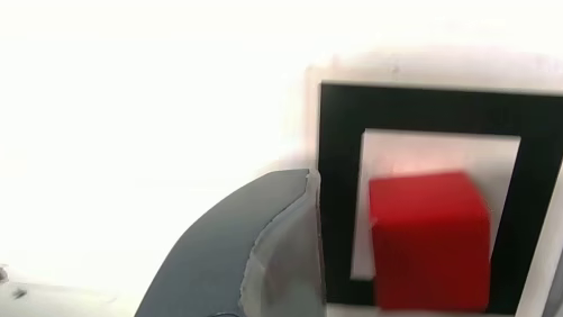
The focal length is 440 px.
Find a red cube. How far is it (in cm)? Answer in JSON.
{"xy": [430, 219], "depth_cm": 15.2}
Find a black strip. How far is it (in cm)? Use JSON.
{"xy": [541, 118], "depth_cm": 16.6}
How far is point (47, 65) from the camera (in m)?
0.17
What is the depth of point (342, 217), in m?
0.19
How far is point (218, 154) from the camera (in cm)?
18.4
